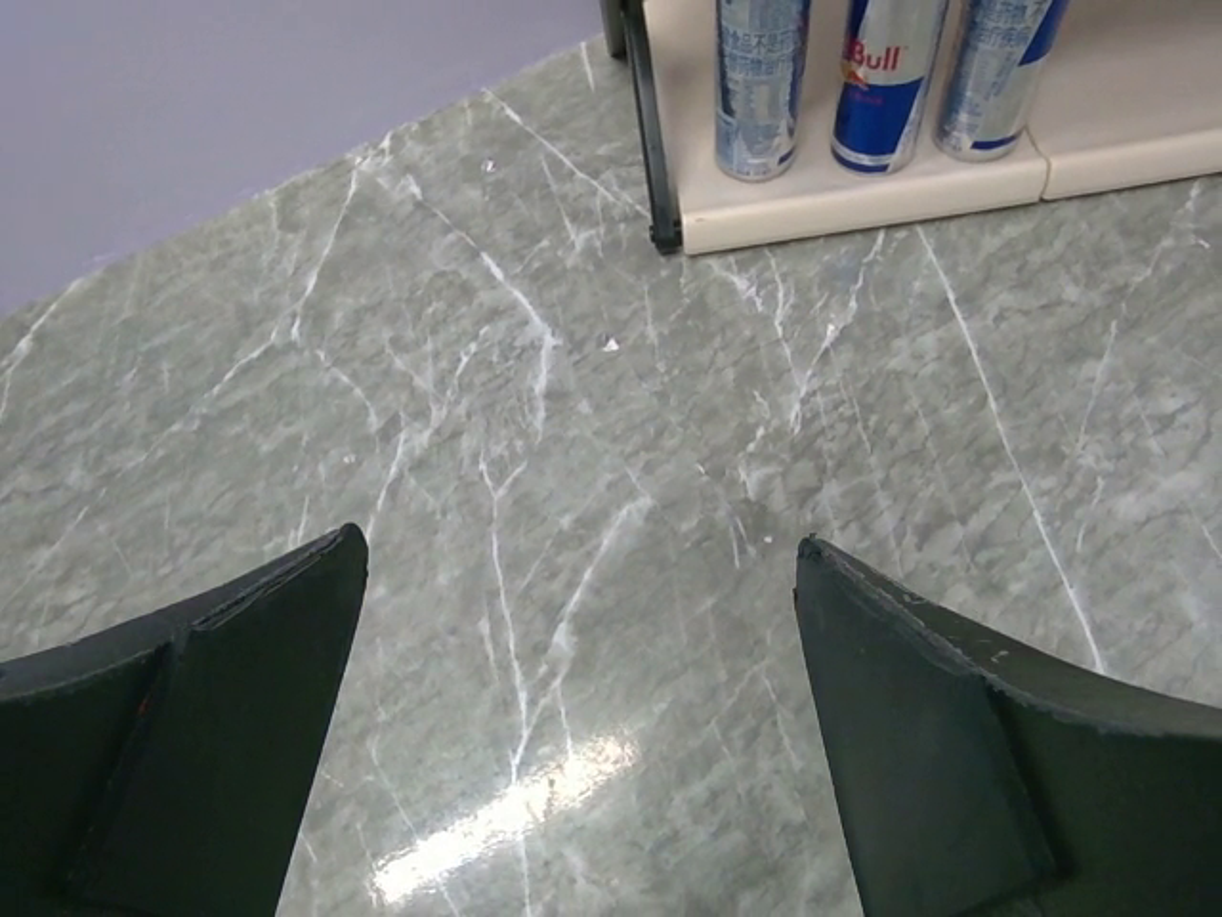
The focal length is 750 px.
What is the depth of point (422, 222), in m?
0.547
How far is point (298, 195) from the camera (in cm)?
58.0
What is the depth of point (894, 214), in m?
0.477
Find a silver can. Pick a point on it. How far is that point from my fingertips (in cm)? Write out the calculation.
Where the fingertips would meet: at (578, 552), depth ~ 14.9 cm
Silver can: at (760, 33), depth ~ 39.9 cm
Forward = object depth - fingertip depth = 39.9 - 14.9 = 25.0 cm
Right of the fingertips ~ 8.8 cm
Down from the fingertips ~ -24.9 cm
Straight-line distance = sqrt(forward**2 + right**2 + down**2) = sqrt(25.0**2 + 8.8**2 + (-24.9)**2) = 36.4 cm
